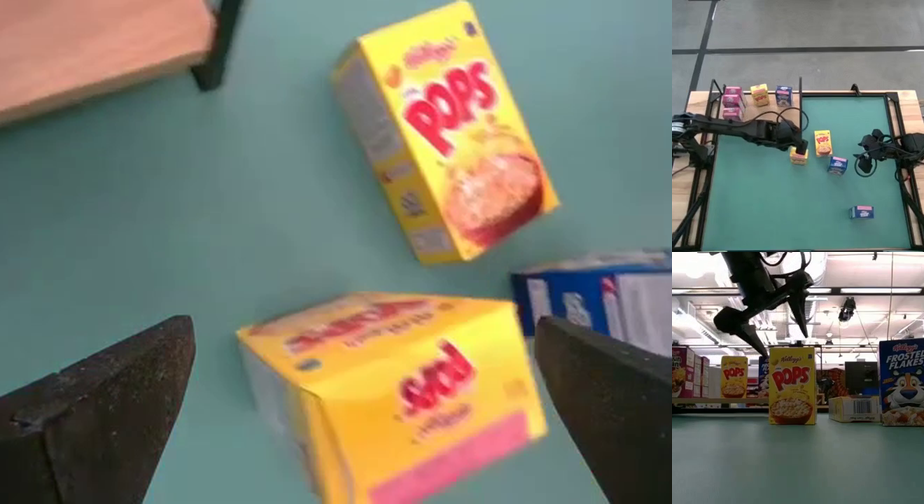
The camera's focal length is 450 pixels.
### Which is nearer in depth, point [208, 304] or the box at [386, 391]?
the box at [386, 391]

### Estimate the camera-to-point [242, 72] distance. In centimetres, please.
approximately 23.9 cm

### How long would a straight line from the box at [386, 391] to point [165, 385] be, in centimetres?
approximately 5.7 cm

